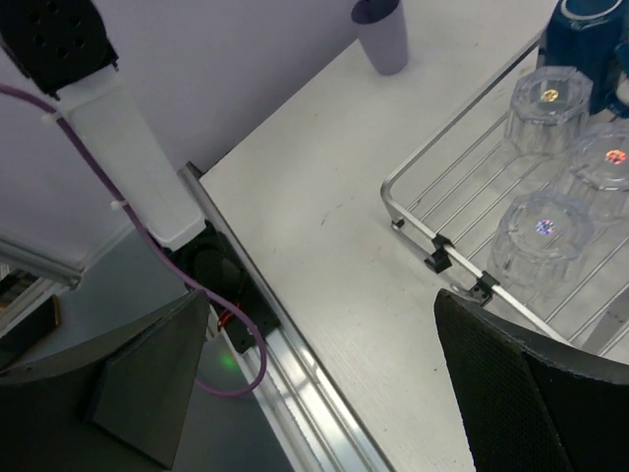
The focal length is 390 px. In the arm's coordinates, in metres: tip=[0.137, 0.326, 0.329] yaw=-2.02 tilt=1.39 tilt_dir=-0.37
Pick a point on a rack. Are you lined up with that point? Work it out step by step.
Rack: pixel (448, 194)
Going straight down, the gripper lands at: (438, 392)
Gap right in the image ≈ 0.045 m
Gap up in the image ≈ 0.236 m
Image right, in the arm's axes = (cos(yaw), sin(yaw)) = (cos(-2.02), sin(-2.02)) = (-0.434, -0.901)
Image up, in the arm's axes = (-sin(yaw), cos(yaw)) = (0.901, -0.434)
Move = gap right · image right + gap up · image up = 0.045 · (-0.434, -0.901) + 0.236 · (0.901, -0.434) = (0.193, -0.143) m
Target = tip + move = (0.137, 0.326) + (0.193, -0.143) = (0.330, 0.183) m
Length of the move = √(0.193² + (-0.143)²) = 0.240 m
Lined up (within 0.02 m)? 0.240 ≥ 0.02, so no
